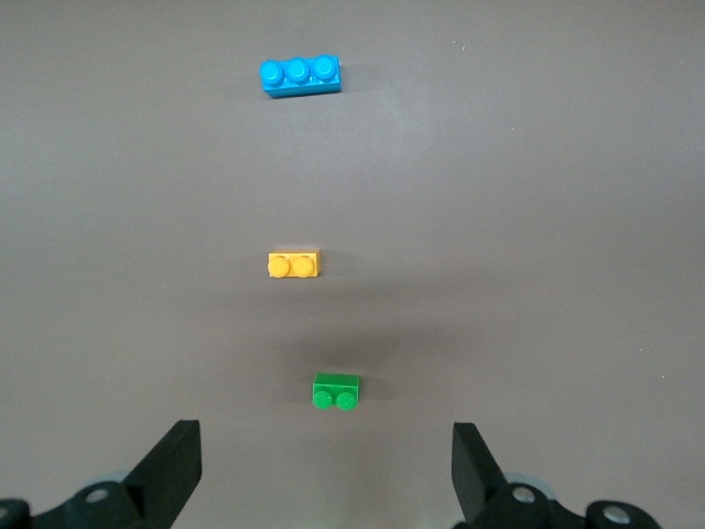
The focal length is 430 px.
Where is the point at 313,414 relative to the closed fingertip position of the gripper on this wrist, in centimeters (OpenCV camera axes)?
(-5.3, 15.5, 47.0)

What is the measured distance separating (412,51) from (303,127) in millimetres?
168

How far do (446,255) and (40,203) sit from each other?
1.862ft

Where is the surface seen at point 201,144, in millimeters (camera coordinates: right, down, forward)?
(-207, -166, 568)

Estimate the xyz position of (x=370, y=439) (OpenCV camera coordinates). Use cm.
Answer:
(2.2, 25.5, 63.9)

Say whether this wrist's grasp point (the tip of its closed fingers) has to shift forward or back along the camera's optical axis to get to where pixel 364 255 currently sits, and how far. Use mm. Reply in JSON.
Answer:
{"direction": "forward", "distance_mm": 424}

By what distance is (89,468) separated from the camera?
664mm

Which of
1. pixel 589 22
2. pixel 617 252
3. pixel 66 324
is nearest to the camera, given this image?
pixel 589 22

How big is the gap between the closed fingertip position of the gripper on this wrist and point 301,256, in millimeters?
406

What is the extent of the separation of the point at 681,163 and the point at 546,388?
35.0cm

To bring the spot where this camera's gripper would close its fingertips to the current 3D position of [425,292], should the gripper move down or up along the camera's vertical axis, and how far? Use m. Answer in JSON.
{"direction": "up", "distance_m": 0.030}

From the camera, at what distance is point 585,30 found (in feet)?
1.727

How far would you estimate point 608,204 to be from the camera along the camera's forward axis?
22.26 inches

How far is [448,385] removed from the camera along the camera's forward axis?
61.9 cm

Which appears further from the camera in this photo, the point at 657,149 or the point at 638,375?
the point at 638,375

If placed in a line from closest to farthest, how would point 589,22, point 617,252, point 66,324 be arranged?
point 589,22, point 617,252, point 66,324

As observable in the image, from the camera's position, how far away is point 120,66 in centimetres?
55.2

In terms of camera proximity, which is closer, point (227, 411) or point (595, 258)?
point (595, 258)

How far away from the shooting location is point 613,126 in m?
0.547

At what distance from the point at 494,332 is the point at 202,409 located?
1.459ft

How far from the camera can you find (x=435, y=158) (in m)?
0.562

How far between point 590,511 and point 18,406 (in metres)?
0.802

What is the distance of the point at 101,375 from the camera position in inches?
24.95

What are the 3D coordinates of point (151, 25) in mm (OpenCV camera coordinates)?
(-262, -312, 541)

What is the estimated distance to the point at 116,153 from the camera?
57.3 centimetres

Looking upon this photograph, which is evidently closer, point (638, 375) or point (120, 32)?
point (120, 32)

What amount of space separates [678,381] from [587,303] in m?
0.181
